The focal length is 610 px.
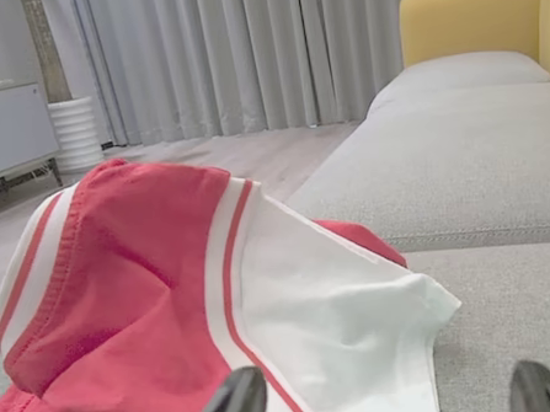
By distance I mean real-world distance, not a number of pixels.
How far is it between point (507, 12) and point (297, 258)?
8.909 ft

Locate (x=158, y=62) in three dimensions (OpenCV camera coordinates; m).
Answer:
(-0.686, -0.847, 4.122)

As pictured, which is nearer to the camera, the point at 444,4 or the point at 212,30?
the point at 444,4

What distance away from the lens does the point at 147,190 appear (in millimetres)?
278

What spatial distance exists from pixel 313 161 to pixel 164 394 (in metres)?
2.67

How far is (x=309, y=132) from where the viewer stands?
3725 mm

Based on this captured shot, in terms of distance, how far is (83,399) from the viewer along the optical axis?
226 mm

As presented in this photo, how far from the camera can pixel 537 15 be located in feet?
8.62

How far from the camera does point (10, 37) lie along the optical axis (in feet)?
11.99

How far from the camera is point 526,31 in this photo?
2662mm

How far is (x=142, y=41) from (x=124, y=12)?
0.584 ft

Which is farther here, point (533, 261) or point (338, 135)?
point (338, 135)

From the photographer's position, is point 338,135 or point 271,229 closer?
point 271,229

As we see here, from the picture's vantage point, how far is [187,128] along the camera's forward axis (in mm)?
4191

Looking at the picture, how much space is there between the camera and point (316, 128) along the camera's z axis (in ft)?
12.41

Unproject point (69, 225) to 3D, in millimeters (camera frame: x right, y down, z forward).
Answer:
(-82, 9, 267)

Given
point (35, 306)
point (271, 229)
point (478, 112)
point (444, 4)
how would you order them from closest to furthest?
point (35, 306) < point (271, 229) < point (478, 112) < point (444, 4)

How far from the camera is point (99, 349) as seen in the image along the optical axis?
0.25m

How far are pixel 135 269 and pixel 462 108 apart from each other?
3.470 feet

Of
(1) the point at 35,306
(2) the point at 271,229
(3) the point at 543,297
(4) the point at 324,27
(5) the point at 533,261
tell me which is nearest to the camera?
(1) the point at 35,306

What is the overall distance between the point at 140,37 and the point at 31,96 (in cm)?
114.1

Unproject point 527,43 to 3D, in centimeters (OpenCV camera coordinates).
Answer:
(109.1, -70.7, 267.1)

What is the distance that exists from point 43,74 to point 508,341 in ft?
11.80
